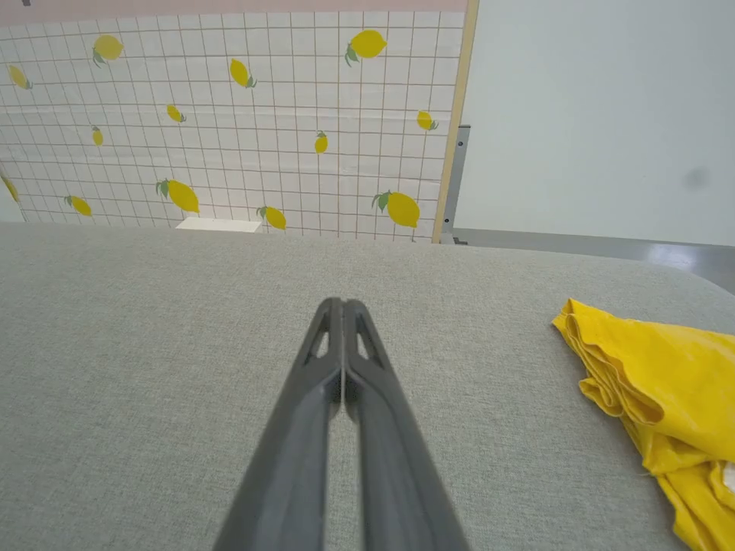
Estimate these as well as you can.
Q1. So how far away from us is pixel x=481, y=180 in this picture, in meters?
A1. ~1.082m.

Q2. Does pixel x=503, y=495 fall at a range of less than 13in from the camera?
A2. Yes.

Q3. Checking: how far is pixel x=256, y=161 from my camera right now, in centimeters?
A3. ~91.4cm.

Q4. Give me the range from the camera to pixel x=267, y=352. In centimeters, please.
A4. ~28.8cm.

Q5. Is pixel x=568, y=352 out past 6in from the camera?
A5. Yes.

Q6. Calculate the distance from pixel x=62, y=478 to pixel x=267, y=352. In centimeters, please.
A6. ~14.6cm.

